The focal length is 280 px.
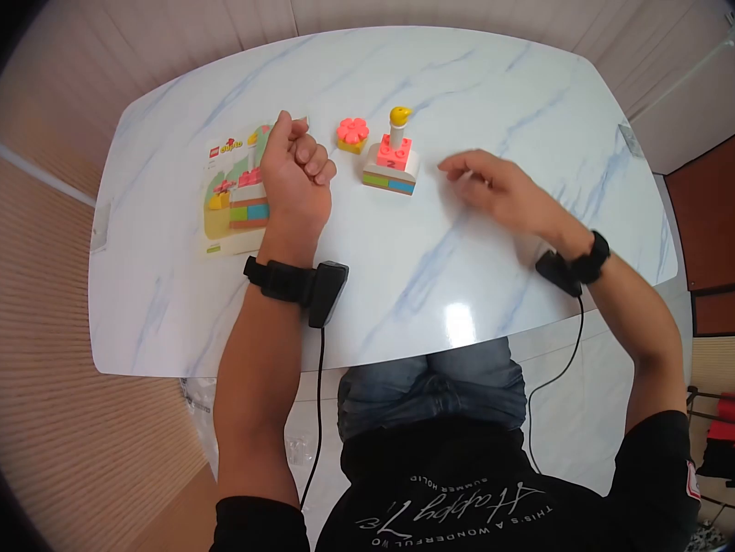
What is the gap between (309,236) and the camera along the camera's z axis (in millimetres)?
284

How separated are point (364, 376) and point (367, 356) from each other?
146 millimetres

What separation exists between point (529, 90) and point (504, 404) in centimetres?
55.7

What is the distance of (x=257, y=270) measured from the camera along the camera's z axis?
272 millimetres

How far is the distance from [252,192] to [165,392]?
0.965m

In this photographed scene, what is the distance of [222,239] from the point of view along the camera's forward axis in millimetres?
345

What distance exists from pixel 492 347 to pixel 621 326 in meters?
0.217

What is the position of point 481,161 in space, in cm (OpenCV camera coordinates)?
(12.5, -12.7, 27.6)

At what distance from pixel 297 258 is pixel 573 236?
0.282 meters

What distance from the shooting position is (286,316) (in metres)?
0.277

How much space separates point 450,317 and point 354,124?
10.50 inches

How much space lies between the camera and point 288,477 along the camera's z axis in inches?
9.01

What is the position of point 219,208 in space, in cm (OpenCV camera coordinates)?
(-20.8, -9.3, 34.7)

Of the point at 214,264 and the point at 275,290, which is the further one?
the point at 214,264

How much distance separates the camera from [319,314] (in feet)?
0.962

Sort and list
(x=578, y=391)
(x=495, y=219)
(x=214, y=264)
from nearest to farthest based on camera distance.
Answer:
(x=495, y=219) → (x=214, y=264) → (x=578, y=391)

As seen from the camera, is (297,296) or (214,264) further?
(214,264)

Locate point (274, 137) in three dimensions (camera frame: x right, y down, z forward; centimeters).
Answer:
(-9.2, -13.3, 24.1)

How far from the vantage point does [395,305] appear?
328mm

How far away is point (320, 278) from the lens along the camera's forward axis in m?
0.287

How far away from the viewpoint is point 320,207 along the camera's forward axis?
290 millimetres

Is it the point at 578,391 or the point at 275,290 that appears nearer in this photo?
the point at 275,290

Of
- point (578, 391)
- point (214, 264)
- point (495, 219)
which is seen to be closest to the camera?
point (495, 219)
